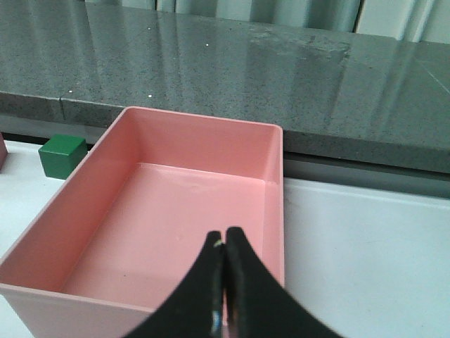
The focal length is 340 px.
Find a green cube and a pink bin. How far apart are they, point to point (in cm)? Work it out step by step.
Green cube: pixel (61, 154), depth: about 50.2 cm
Pink bin: pixel (167, 177), depth: about 54.0 cm
Difference in the image plane: about 15.1 cm
Depth difference = 54.0 - 50.2 = 3.8 cm
Straight-line distance = sqrt(difference in the image plane^2 + depth difference^2) = sqrt(15.1^2 + 3.8^2) = 15.6 cm
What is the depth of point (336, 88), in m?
0.667
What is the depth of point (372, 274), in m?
0.426
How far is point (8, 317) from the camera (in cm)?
34.6
